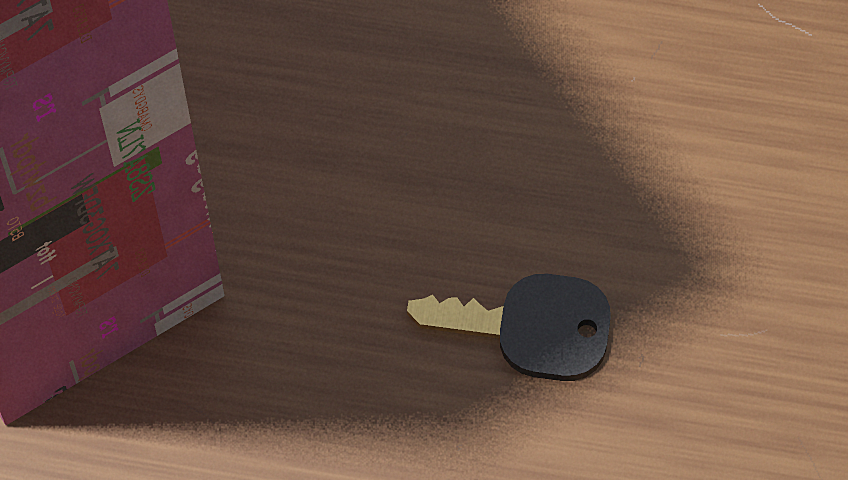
**please estimate depth for the spot at (x=536, y=126)
(A) 38.9 cm
(B) 59.3 cm**
(B) 59.3 cm

**Need depth of the key at (x=532, y=324) from the camera.
(A) 29.0 cm
(B) 14.8 cm
(C) 7.5 cm
(D) 57.0 cm**
(D) 57.0 cm

**what depth is the spot at (x=62, y=27) at
(A) 31.1 cm
(B) 66.4 cm
(C) 21.3 cm
(D) 45.5 cm**
(D) 45.5 cm

**i need the depth for the spot at (x=157, y=75)
(A) 48.6 cm
(B) 104.9 cm
(C) 226.6 cm**
(A) 48.6 cm

**Range to the spot at (x=522, y=300)?
(A) 17.3 cm
(B) 31.4 cm
(C) 57.3 cm
(D) 104.3 cm**
(C) 57.3 cm

